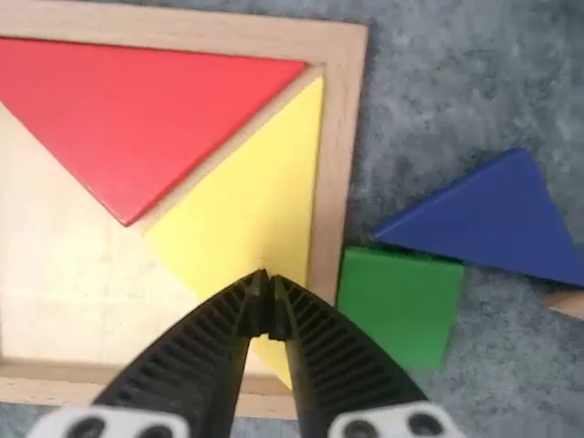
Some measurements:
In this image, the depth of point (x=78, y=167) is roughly 11.6 centimetres.
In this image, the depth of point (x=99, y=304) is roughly 13.1 centimetres.
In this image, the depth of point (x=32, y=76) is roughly 11.2 centimetres.
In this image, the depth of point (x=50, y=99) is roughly 11.3 centimetres.
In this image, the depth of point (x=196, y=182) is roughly 11.9 centimetres.
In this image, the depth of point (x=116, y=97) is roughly 11.2 centimetres.
